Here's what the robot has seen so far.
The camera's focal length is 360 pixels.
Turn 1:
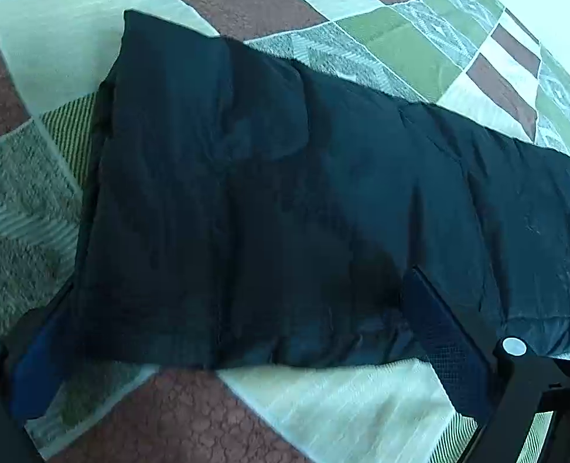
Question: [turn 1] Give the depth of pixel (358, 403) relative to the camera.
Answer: around 11.8 cm

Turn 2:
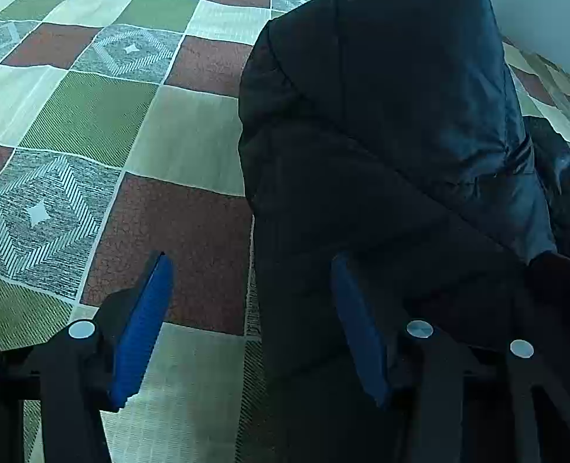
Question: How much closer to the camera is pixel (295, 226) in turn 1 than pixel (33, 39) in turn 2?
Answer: 18.0 cm

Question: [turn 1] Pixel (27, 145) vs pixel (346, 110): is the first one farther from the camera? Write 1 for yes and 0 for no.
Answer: 0

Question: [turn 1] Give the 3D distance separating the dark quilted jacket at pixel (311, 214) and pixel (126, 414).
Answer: around 8.8 cm

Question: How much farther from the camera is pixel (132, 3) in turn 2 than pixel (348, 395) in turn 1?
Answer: 26.4 cm

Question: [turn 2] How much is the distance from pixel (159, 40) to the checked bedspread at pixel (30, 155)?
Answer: around 20.8 cm

